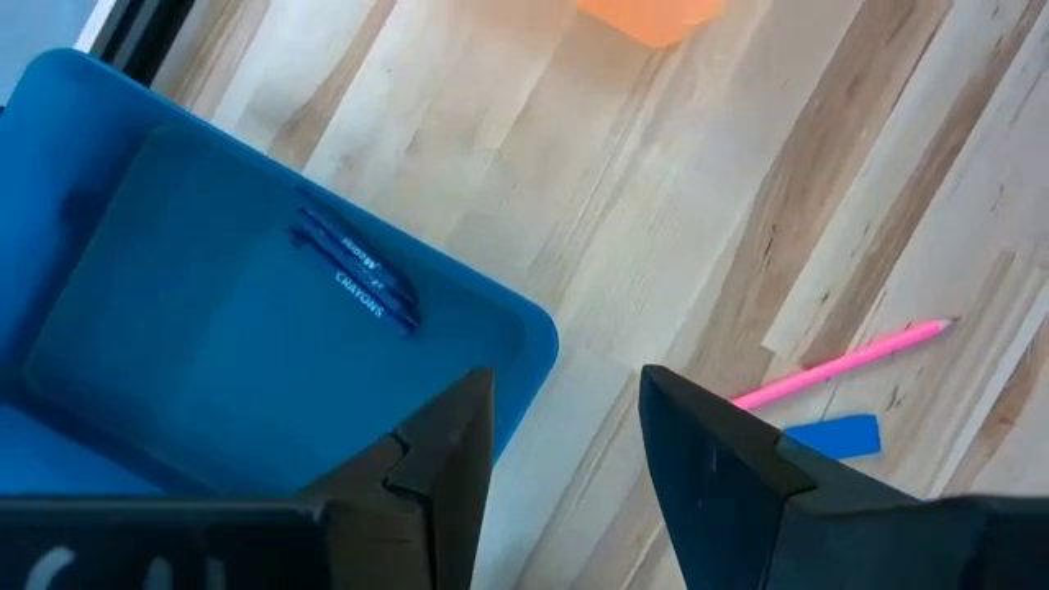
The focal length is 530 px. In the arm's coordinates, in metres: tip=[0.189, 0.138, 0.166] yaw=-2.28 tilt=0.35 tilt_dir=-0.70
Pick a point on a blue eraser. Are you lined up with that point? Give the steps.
Blue eraser: pixel (843, 436)
Where the gripper would land: (553, 344)
Gap right in the image ≈ 0.164 m
Gap up in the image ≈ -0.057 m
Image right, in the arm's axes = (cos(yaw), sin(yaw)) = (cos(-2.28), sin(-2.28)) = (-0.651, -0.759)
Image up, in the arm's axes = (-sin(yaw), cos(yaw)) = (0.759, -0.651)
Move = gap right × image right + gap up × image up = 0.164 × (-0.651, -0.759) + (-0.057) × (0.759, -0.651) = (-0.150, -0.087) m
Target = tip + move = (0.189, 0.138) + (-0.150, -0.087) = (0.039, 0.051) m
Length of the move = √((-0.150)² + (-0.087)²) = 0.173 m
Lined up (within 0.02 m)? 0.173 ≥ 0.02, so no
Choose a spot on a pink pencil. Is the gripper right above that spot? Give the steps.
Pink pencil: pixel (926, 328)
Where the gripper would land: (553, 344)
Gap right in the image ≈ 0.212 m
Gap up in the image ≈ 0.002 m
Image right, in the arm's axes = (cos(yaw), sin(yaw)) = (cos(-2.28), sin(-2.28)) = (-0.651, -0.759)
Image up, in the arm's axes = (-sin(yaw), cos(yaw)) = (0.759, -0.651)
Move = gap right × image right + gap up × image up = 0.212 × (-0.651, -0.759) + 0.002 × (0.759, -0.651) = (-0.136, -0.162) m
Target = tip + move = (0.189, 0.138) + (-0.136, -0.162) = (0.053, -0.024) m
Length of the move = √((-0.136)² + (-0.162)²) = 0.212 m
Lined up (within 0.02 m)? 0.212 ≥ 0.02, so no
